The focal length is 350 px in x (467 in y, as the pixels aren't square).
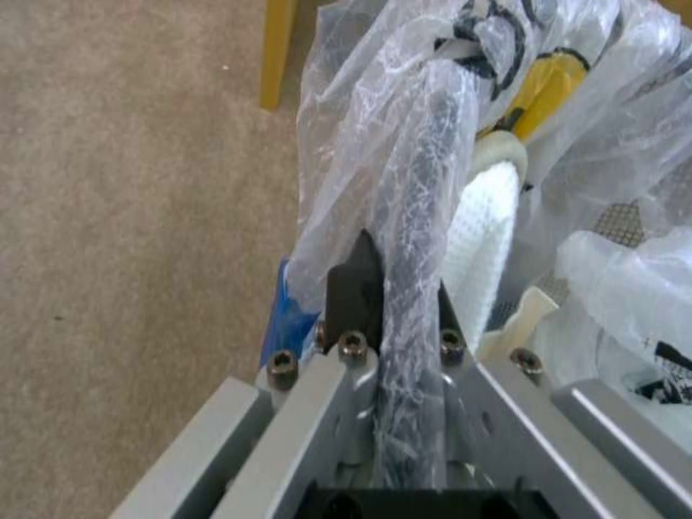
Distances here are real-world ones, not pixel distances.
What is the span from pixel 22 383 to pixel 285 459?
375 mm

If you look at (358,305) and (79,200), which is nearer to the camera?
(358,305)

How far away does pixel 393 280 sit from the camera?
3.60 inches

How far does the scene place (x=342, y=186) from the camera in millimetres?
121

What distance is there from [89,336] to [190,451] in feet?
1.143

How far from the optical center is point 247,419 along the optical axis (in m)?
0.076

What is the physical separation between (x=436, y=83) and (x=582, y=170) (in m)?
0.130

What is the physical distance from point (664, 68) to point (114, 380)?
42.0cm

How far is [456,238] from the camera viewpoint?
5.56 inches

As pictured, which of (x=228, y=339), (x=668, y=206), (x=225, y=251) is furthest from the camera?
(x=225, y=251)

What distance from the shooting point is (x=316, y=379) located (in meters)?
0.081

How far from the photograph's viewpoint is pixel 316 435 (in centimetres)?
7.0

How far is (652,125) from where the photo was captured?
0.515ft

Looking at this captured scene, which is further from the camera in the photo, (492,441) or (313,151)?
(313,151)

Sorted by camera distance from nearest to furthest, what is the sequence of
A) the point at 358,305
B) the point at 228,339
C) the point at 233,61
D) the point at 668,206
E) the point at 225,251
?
the point at 358,305, the point at 668,206, the point at 228,339, the point at 225,251, the point at 233,61

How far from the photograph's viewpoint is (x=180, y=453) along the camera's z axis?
0.067 meters

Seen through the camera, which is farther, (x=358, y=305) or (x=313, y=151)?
(x=313, y=151)

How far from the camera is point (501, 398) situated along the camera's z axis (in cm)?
7.4

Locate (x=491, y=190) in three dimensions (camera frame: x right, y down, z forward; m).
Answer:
(0.057, -0.021, 0.138)

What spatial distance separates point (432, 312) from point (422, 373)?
0.039 feet

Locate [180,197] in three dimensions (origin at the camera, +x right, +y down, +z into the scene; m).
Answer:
(-0.193, -0.056, 0.410)

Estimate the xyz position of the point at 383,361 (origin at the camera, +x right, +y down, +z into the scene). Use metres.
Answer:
(0.009, 0.019, 0.090)

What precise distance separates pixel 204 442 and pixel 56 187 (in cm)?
43.2
